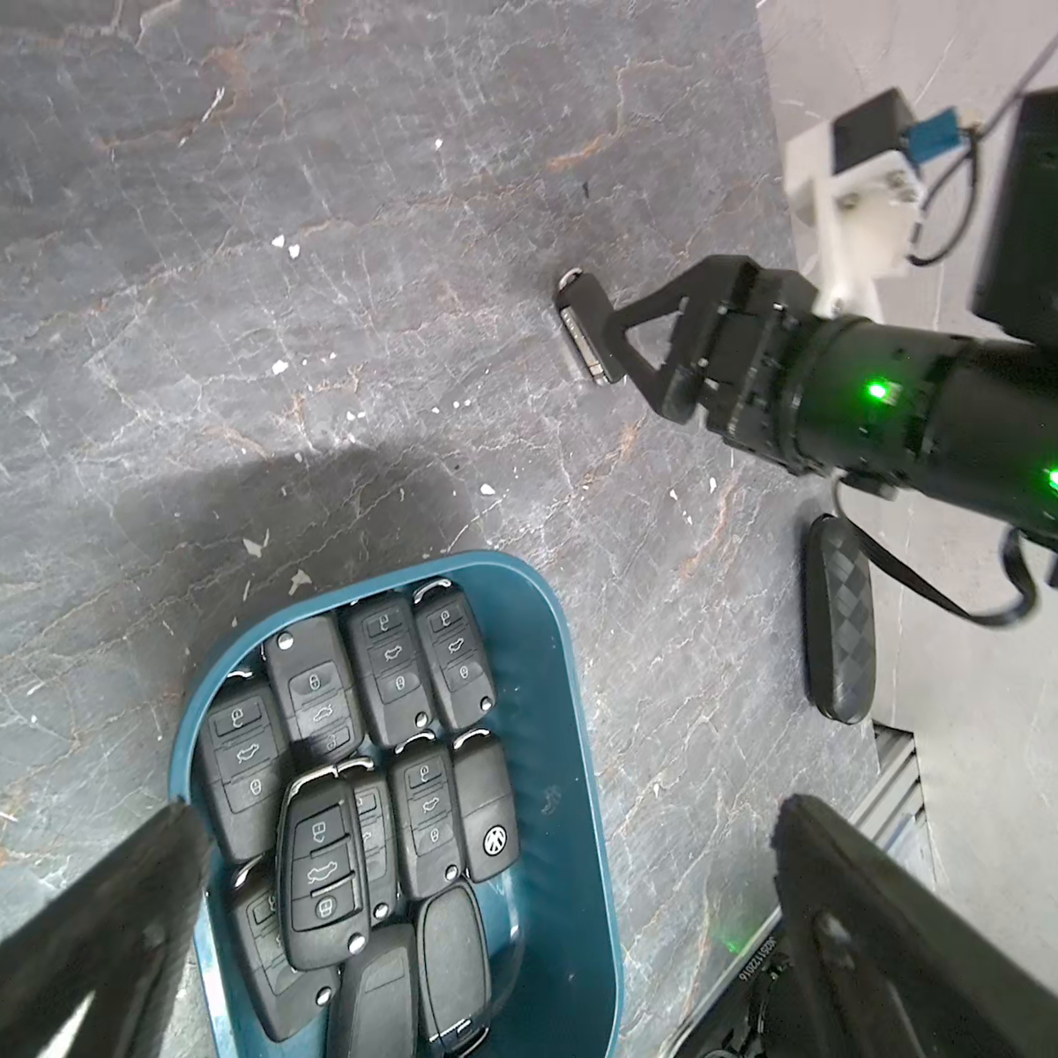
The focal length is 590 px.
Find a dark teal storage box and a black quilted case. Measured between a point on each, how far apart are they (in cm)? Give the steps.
Dark teal storage box: at (547, 697), depth ≈ 28.2 cm
Black quilted case: at (837, 618), depth ≈ 48.7 cm
Offset in the image plane ≈ 25.7 cm
Depth offset = 48.7 − 28.2 = 20.5 cm
Total distance = √(offset in the image plane² + depth offset²) = √(25.7² + 20.5²) = 32.9 cm
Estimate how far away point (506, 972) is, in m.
0.310
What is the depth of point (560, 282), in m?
0.364
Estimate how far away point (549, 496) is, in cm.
35.3
